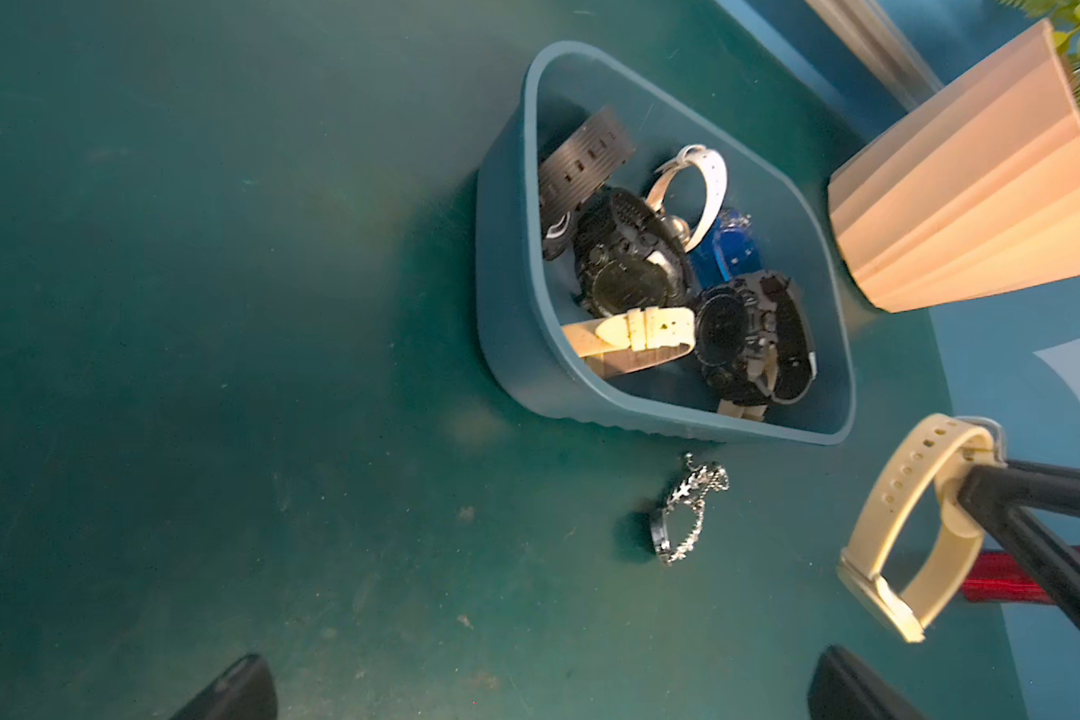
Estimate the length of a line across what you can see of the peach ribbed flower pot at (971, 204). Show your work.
Physical span ≈ 16.8 cm
Edges: (930, 99), (1008, 290)
Span in pixels = sqrt((1008 - 930)^2 + (290 - 99)^2) = 206 px
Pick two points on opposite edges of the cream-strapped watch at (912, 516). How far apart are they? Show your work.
Physical span ≈ 4.3 cm
Edges: (870, 495), (979, 550)
Span in pixels = sqrt((979 - 870)^2 + (550 - 495)^2) = 122 px
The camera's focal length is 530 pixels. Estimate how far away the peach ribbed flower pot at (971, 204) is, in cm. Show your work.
Depth = focal length * physical span / span in pixels = 530 * 16.8 / 206 = 43.2 cm
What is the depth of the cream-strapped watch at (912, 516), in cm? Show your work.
Depth = focal length * physical span / span in pixels = 530 * 4.3 / 122 = 18.7 cm
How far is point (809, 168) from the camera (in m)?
0.516
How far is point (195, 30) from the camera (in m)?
0.204
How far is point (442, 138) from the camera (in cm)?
26.1
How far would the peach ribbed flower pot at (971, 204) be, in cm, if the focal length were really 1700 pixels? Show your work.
Depth = focal length * physical span / span in pixels = 1700 * 16.8 / 206 = 138.6 cm
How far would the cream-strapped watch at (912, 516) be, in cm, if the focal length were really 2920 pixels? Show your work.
Depth = focal length * physical span / span in pixels = 2920 * 4.3 / 122 = 102.9 cm
